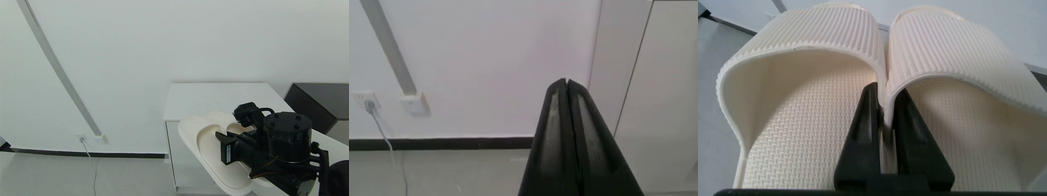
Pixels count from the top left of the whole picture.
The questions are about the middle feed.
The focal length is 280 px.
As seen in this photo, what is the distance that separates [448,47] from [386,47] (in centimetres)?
14.1

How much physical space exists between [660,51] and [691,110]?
0.17 meters

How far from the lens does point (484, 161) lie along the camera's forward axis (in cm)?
91.4

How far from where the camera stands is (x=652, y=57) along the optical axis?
394 millimetres

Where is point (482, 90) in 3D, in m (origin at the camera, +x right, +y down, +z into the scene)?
(-0.113, -0.022, 0.770)

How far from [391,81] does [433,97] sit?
0.11 metres

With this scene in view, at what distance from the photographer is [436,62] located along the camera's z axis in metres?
0.71

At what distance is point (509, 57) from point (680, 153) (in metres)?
0.46

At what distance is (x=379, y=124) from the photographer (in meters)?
0.87

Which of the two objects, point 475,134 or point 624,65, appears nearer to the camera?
point 624,65

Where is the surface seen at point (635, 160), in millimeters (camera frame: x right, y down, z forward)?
(252, 142, 598)

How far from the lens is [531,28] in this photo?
641mm

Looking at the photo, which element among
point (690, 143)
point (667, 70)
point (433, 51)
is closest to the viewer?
point (667, 70)

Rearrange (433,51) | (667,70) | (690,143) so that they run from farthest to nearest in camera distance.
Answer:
1. (433,51)
2. (690,143)
3. (667,70)

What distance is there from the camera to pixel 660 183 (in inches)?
26.96

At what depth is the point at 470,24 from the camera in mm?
636

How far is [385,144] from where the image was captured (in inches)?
36.63

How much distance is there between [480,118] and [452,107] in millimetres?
91

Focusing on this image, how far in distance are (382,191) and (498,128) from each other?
403 mm

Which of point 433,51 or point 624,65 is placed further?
point 433,51

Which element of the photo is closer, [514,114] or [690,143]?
[690,143]

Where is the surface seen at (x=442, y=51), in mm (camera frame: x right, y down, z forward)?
(-197, -113, 686)

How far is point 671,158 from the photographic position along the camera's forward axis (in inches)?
23.37
